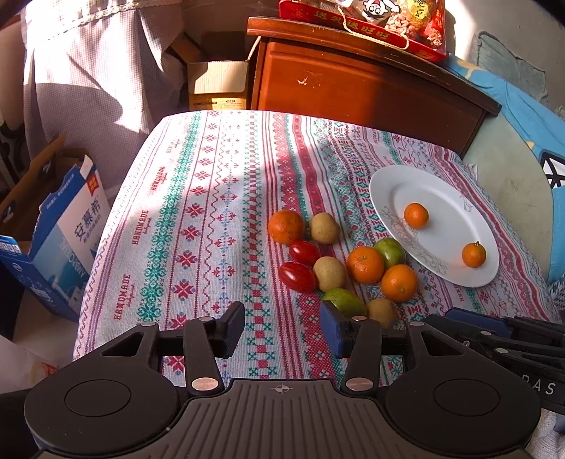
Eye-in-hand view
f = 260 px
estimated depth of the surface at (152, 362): 6.9 cm.
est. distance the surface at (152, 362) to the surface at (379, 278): 19.0 cm.
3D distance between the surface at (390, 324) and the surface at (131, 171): 31.5 cm.
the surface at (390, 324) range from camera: 18.4 cm.
